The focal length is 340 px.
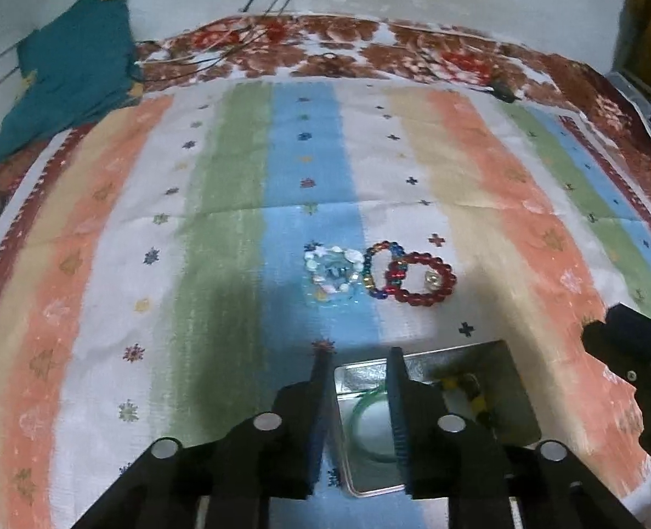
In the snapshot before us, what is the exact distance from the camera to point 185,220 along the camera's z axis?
38.5 cm

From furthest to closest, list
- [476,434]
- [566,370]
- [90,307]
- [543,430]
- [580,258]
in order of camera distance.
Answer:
[580,258] > [90,307] > [566,370] > [543,430] > [476,434]

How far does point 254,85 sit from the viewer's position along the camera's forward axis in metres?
0.62

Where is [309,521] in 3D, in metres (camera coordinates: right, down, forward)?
(-0.017, 0.191, 0.199)

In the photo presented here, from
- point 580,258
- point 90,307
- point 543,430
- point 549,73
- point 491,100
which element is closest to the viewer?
point 543,430

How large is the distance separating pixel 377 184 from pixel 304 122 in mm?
194

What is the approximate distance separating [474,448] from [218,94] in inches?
27.71

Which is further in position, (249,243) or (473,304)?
(249,243)

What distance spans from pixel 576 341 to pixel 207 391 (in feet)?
1.28

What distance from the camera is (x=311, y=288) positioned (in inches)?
13.31

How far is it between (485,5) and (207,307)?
110.7cm

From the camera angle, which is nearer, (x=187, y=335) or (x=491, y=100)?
(x=187, y=335)

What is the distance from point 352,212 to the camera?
1.317ft

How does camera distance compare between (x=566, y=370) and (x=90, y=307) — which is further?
(x=90, y=307)

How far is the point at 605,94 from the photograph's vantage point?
0.73 meters

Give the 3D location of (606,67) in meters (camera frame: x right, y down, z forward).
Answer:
(1.052, -0.793, 0.788)

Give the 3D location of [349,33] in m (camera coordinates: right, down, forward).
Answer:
(0.049, -0.631, 0.765)

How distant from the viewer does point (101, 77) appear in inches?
23.12

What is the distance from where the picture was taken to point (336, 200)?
0.42 metres

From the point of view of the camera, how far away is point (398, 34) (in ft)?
2.48

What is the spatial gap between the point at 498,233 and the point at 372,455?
1.016ft

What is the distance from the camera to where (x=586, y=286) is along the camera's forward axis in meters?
0.35

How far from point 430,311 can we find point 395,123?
0.37 metres
